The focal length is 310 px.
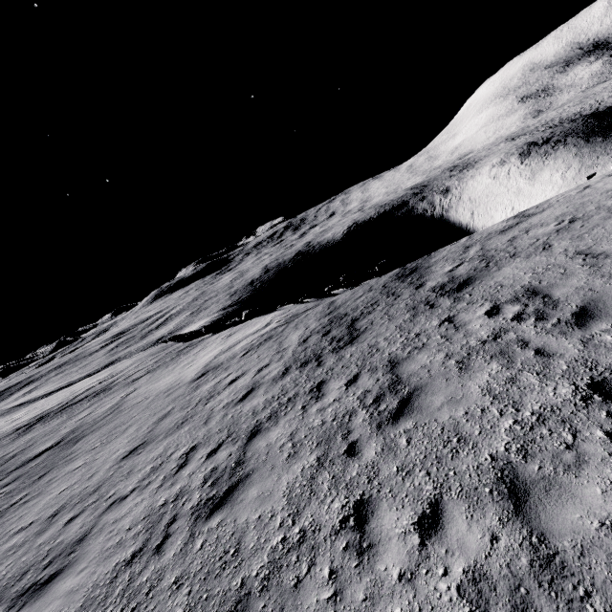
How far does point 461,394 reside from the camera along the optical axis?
19.3 feet

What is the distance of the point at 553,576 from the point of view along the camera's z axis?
10.2ft

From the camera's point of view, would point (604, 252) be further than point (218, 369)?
No

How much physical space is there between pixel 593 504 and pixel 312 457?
167 inches

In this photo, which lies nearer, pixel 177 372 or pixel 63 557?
pixel 63 557

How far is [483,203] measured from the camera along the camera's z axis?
75.6 m

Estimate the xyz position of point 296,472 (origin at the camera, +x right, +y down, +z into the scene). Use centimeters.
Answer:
(-18, 328, 602)

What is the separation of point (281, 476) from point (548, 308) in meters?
7.01

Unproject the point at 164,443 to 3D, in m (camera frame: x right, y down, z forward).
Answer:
(-4.56, 4.44, 9.90)

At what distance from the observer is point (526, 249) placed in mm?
10586

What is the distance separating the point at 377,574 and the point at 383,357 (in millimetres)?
5188

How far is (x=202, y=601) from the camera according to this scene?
4.53m

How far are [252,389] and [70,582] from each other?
590 cm

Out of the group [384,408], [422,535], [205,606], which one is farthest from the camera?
[384,408]

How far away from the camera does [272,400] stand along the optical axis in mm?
9203

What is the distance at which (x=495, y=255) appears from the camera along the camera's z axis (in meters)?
11.3

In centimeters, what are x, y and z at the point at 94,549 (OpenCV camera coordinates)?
(-465, 534, 671)

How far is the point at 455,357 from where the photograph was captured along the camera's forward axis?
23.0ft

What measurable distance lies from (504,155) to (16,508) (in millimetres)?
103609

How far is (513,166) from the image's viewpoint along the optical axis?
72875 mm

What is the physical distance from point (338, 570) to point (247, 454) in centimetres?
372

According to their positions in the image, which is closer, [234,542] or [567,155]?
[234,542]

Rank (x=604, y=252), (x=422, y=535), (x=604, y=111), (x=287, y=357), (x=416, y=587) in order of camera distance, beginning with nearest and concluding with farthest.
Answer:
(x=416, y=587), (x=422, y=535), (x=604, y=252), (x=287, y=357), (x=604, y=111)
